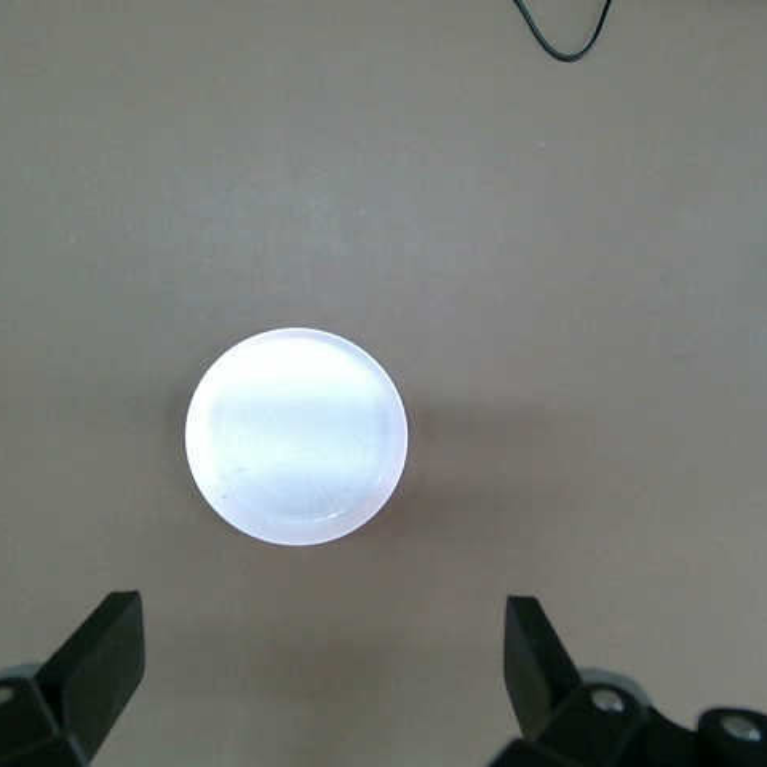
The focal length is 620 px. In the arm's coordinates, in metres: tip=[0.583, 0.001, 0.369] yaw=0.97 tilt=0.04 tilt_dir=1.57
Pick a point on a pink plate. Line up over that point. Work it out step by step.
Pink plate: pixel (298, 435)
Spot straight below the gripper: (339, 415)
Gap right in the image ≈ -0.036 m
Gap up in the image ≈ -0.016 m
Image right, in the arm's axes = (cos(yaw), sin(yaw)) = (cos(0.97), sin(0.97)) = (0.565, 0.825)
Image up, in the arm's axes = (-sin(yaw), cos(yaw)) = (-0.825, 0.565)
Move = gap right × image right + gap up × image up = -0.036 × (0.565, 0.825) + (-0.016) × (-0.825, 0.565) = (-0.007, -0.039) m
Target = tip + move = (0.583, 0.001) + (-0.007, -0.039) = (0.576, -0.038) m
Length of the move = √((-0.007)² + (-0.039)²) = 0.040 m
Lined up already (within 0.02 m)? 0.040 ≥ 0.02, so no
